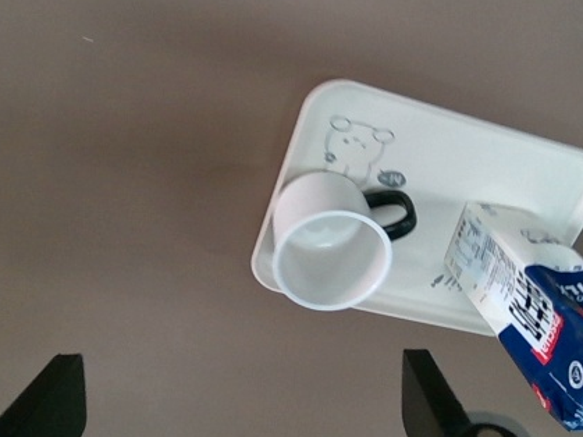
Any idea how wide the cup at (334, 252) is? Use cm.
10.3
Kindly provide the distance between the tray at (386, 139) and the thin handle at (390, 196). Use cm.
5.4
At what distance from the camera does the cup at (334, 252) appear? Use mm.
520
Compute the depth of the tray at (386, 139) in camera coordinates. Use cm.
48.2
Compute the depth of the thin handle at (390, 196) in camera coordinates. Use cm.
49.6
